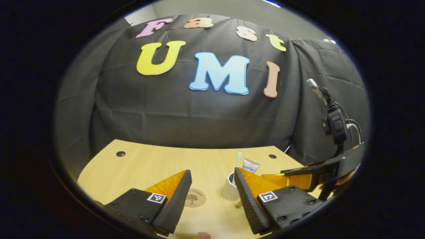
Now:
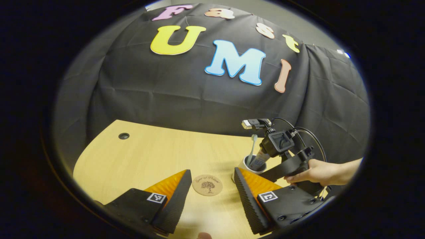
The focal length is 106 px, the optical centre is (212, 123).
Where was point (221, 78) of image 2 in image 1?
[206, 93]
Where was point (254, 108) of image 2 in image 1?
[244, 118]
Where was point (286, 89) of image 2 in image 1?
[278, 93]
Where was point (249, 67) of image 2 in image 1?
[233, 77]
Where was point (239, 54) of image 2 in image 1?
[222, 64]
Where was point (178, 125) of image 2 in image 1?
[171, 142]
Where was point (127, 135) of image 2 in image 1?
[124, 153]
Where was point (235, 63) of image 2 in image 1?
[219, 75]
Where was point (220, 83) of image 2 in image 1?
[206, 98]
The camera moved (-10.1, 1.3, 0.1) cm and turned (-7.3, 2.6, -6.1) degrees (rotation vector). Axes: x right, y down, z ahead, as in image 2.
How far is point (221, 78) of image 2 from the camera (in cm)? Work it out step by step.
Same point in image 1: (206, 93)
Lens distortion: too large to triangulate
Depth by eye ≈ 66.0 cm
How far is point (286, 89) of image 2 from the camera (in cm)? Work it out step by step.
Same point in image 1: (278, 93)
Lens distortion: too large to triangulate
Depth by eye ≈ 74.8 cm
